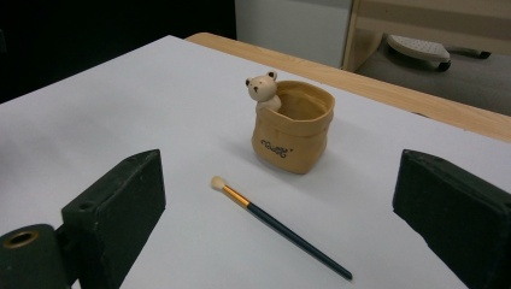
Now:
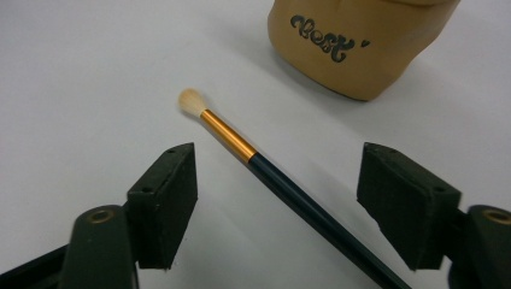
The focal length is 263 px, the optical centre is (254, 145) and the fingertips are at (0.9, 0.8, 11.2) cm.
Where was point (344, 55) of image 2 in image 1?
[285, 155]
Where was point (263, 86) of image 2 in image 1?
[252, 171]
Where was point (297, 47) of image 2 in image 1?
[265, 152]
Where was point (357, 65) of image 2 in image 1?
[292, 159]
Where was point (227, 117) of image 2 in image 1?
[235, 188]
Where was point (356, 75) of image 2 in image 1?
[293, 162]
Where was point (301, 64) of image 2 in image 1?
[269, 159]
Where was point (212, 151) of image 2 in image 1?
[228, 204]
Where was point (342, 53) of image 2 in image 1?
[284, 154]
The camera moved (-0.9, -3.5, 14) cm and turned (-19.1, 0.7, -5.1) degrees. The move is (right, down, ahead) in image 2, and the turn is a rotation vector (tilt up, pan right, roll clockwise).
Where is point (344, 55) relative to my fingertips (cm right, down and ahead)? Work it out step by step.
Match in image 1: (285, 155)
Lens distortion: small
Corrected for the turn = (285, 155) rotated by (19.1, -0.7, 5.1) degrees = (286, 68)
Parallax in x = 286 − 344 = -58 px
Pixels from centre = 286 − 254 = 32 px
Depth = (focal length × move right − pixels from centre × move ahead) / parallax = (263 × (-0.9) − 32 × 14) / (-58) = (-236.7 − 448) / (-58) = -684.7 / (-58) = 11.8 cm
Right of the camera = (x − centre x) × depth / focal length = (344 − 254) × 11.8 / 263 = 4.0 cm
Down from the camera = (y − centre y) × depth / focal length = (55 − 145) × 11.8 / 263 = -4.0 cm
Offset = (right, down, depth) − fingertips = (4.0, -4.0, 11.8) − (0.9, 0.8, 11.2) = (3.1, -4.8, 0.6) cm
If I closed now, would that point be between the fingertips? no
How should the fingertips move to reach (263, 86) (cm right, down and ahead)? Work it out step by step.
Match in image 1: (252, 171)
Lens distortion: small
Corrected for the turn = (252, 171) rotated by (19.1, -0.7, 5.1) degrees = (250, 82)
Parallax in x = 250 − 263 = -13 px
Pixels from centre = 250 − 254 = -4 px
Depth = (focal length × move right − pixels from centre × move ahead) / parallax = (263 × (-0.9) − (-4) × 14) / (-13) = (-236.7 − (-56)) / (-13) = -180.7 / (-13) = 13.9 cm
Right of the camera = (x − centre x) × depth / focal length = (263 − 254) × 13.9 / 263 = 0.5 cm
Down from the camera = (y − centre y) × depth / focal length = (86 − 145) × 13.9 / 263 = -3.1 cm
Offset = (right, down, depth) − fingertips = (0.5, -3.1, 13.9) − (0.9, 0.8, 11.2) = (-0.4, -3.9, 2.7) cm
If I closed now, would that point be between the fingertips? no
